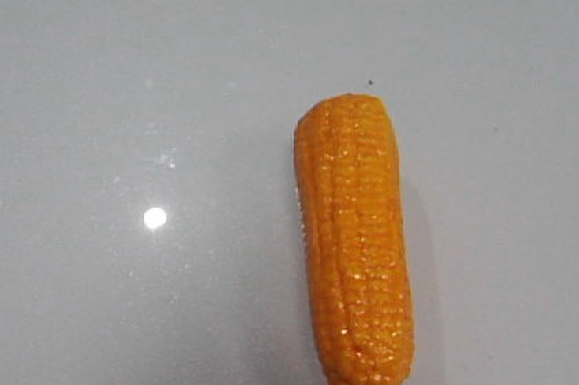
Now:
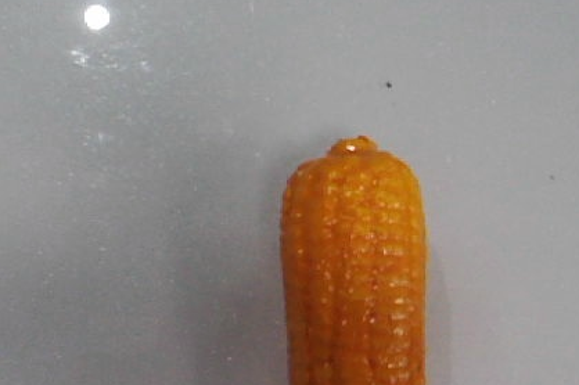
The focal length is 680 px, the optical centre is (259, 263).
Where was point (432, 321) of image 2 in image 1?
[415, 230]
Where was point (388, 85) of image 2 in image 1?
[370, 82]
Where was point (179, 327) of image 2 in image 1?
[222, 247]
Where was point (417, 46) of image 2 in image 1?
[389, 58]
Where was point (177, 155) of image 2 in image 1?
[220, 137]
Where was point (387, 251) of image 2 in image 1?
[365, 144]
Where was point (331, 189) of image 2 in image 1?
[325, 114]
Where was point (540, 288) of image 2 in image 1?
[496, 202]
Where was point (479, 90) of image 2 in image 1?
[437, 80]
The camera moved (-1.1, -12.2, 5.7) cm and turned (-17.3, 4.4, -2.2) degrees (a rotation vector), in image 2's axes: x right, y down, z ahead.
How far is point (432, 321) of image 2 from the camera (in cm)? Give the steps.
Same point in image 1: (415, 230)
Lens distortion: small
Corrected for the turn = (415, 230) rotated by (17.3, -4.4, 2.2) degrees = (374, 22)
Disparity in y = 22 − 321 = -299 px
Pixels from centre = 22 − 263 = -241 px
Depth = (focal length × move down − pixels from centre × move ahead) / disparity = (680 × (-12.2) − (-241) × 5.7) / (-299) = (-8296 − (-1373.7)) / (-299) = -6922.3 / (-299) = 23.2 cm
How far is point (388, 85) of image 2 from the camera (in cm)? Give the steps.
Same point in image 1: (370, 82)
Lens distortion: small
Corrected for the turn = (370, 82) rotated by (17.3, -4.4, 2.2) degrees = (340, -157)
Disparity in y = -157 − 85 = -242 px
Pixels from centre = -157 − 263 = -420 px
Depth = (focal length × move down − pixels from centre × move ahead) / disparity = (680 × (-12.2) − (-420) × 5.7) / (-242) = (-8296 − (-2394)) / (-242) = -5902 / (-242) = 24.4 cm
